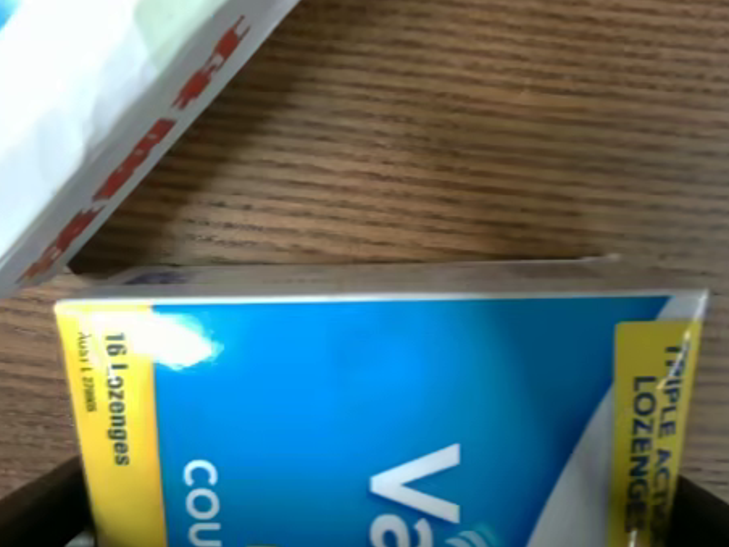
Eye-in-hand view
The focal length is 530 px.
How far is the surface at (12, 531) from me, looking through this camera (cm)? Reply in plain English.

The distance between the lens and the surface at (12, 531) is 6.4 centimetres.

the depth at the surface at (354, 142) (cm)? Reply in plain English.

Looking through the camera, the surface at (354, 142) is about 8.6 centimetres away.

At what distance from the camera does the surface at (170, 23) appear (cm)? Reply in plain English.

The distance between the camera and the surface at (170, 23) comes out to 5.7 centimetres.

How far back from the lens is the surface at (337, 71) (cm)? Reply in plain English.

In this image, the depth of the surface at (337, 71) is roughly 8.3 centimetres.

What's the depth to the surface at (134, 457) (cm)? Reply in plain English.

The depth of the surface at (134, 457) is 6.4 centimetres.

Range to the surface at (692, 113) (cm)? Reply in plain English.

Along the camera's viewing axis, the surface at (692, 113) is 8.4 centimetres out.

